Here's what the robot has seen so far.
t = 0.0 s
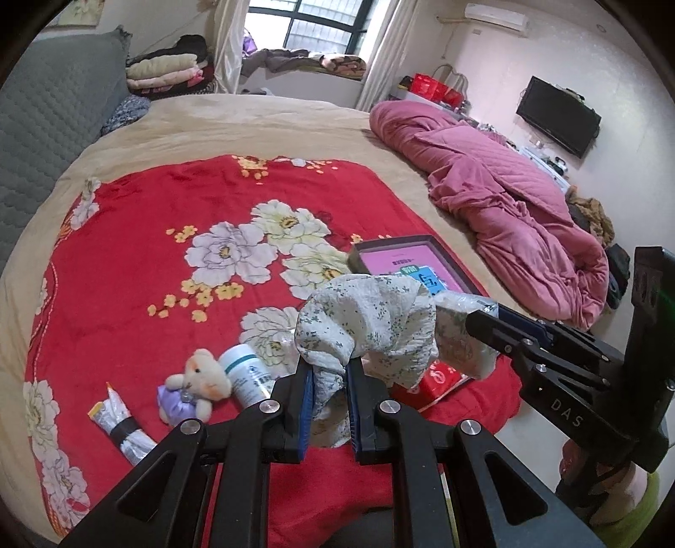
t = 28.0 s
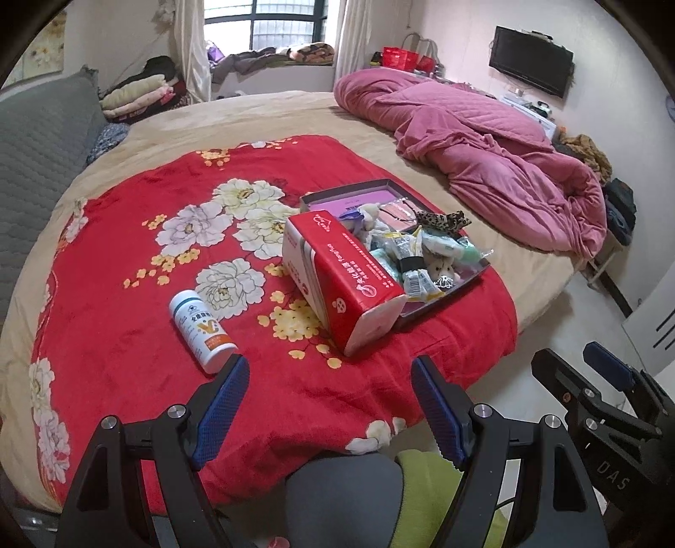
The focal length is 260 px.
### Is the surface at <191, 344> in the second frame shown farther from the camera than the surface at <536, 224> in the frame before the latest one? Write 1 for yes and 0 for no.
0

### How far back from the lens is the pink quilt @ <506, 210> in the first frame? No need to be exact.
about 61 centimeters

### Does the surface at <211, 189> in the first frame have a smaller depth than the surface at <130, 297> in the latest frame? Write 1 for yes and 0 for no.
0

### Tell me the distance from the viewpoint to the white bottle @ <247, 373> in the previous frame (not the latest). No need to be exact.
about 27 centimeters

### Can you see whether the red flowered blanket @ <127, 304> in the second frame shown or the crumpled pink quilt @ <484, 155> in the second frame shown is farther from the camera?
the crumpled pink quilt

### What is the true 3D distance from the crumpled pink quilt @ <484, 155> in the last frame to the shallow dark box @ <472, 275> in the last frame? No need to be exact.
about 40 centimeters

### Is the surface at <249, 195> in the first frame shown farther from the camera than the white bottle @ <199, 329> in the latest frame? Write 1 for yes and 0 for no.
1

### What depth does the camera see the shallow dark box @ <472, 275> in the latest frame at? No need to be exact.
about 38 centimeters

